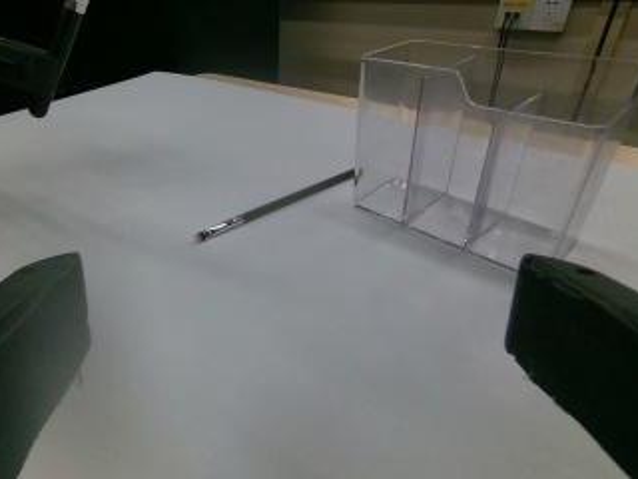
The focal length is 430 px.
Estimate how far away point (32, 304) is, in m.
0.069
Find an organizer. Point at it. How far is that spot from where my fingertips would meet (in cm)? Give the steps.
Where the fingertips would meet: at (290, 263), depth: about 11.2 cm
Organizer: at (491, 124), depth: about 21.1 cm
Ahead = object depth - fingertip depth = 21.1 - 11.2 = 9.9 cm
Right of the fingertips: about 10.7 cm
Down from the fingertips: about -6.2 cm
Total distance = sqrt(ahead^2 + right^2 + down^2) = sqrt(9.9^2 + 10.7^2 + (-6.2)^2) = 15.8 cm
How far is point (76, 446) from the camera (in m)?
0.171
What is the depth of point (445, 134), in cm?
23.2
